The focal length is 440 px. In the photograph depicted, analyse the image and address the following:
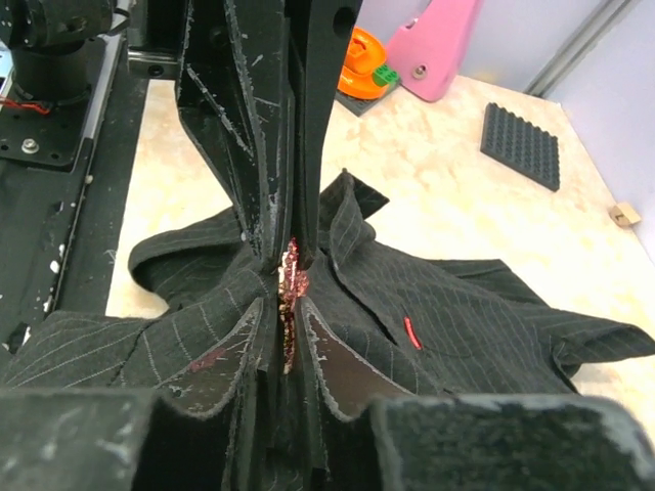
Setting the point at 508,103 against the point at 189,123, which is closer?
the point at 189,123

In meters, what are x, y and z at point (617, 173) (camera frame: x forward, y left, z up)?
(0.728, -0.456, 0.114)

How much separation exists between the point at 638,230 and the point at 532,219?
203 millimetres

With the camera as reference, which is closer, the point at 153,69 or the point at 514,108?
the point at 153,69

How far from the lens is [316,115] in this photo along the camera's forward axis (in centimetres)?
14.0

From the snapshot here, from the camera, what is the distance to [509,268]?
497 mm

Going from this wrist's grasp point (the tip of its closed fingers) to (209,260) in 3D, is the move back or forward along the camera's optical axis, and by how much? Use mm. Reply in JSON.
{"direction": "forward", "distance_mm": 211}

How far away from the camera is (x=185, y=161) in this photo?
0.445 metres

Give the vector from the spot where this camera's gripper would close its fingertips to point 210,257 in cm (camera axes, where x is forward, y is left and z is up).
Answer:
(21.0, 8.2, 1.2)

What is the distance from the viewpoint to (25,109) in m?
0.391

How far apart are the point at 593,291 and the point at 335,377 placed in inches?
23.34

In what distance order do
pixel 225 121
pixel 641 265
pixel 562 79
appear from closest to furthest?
pixel 225 121
pixel 641 265
pixel 562 79

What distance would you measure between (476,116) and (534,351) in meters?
0.409

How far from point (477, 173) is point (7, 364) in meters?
0.573

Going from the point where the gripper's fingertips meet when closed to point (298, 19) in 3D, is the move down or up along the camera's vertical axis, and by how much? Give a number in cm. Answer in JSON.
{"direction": "up", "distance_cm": 8.9}

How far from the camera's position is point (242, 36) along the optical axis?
124mm

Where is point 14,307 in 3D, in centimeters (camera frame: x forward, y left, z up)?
(30.7, 23.0, -4.6)

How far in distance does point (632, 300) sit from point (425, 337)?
353 millimetres

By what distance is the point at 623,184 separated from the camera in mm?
716

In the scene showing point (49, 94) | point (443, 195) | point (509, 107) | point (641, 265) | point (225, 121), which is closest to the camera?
point (225, 121)

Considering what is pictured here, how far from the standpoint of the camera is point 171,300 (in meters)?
0.352

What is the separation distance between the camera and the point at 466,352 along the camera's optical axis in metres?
0.418

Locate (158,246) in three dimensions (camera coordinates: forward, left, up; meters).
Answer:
(0.335, 0.132, 0.000)

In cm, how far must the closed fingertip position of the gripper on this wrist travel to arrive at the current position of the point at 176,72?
10.0

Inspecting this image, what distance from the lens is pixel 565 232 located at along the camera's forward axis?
0.624 metres

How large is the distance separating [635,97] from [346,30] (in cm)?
76.6

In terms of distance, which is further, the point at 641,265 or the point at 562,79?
the point at 562,79
